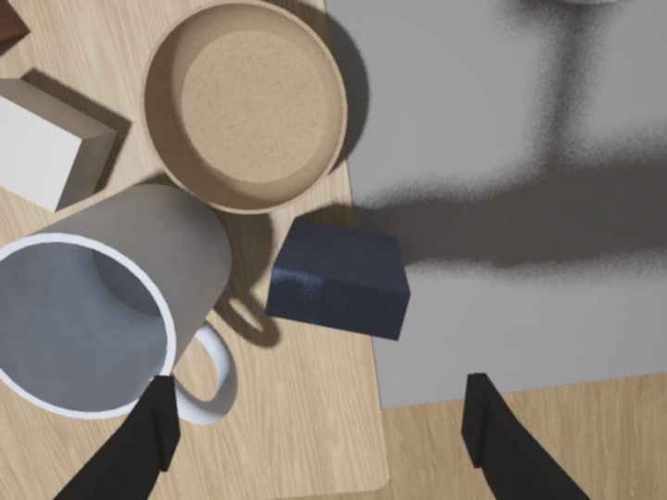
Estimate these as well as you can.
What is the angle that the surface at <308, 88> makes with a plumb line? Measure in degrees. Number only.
90

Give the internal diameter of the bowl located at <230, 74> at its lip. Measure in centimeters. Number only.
8

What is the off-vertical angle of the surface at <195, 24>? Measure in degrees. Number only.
12

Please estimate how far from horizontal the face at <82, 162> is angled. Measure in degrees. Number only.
90

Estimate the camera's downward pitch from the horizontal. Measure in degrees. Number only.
71

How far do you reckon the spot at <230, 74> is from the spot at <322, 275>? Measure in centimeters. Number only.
11

